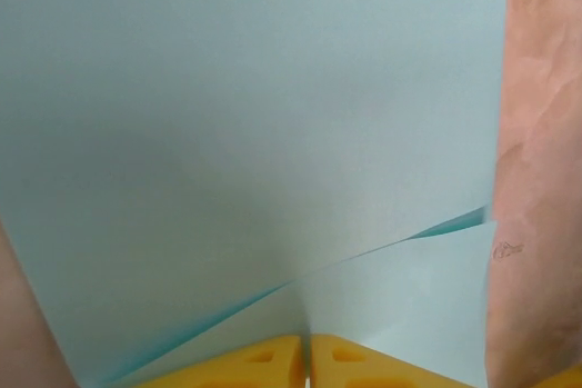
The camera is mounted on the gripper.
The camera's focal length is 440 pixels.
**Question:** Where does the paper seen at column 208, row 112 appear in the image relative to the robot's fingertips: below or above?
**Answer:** above

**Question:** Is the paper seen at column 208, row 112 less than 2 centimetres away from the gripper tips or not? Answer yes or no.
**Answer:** no

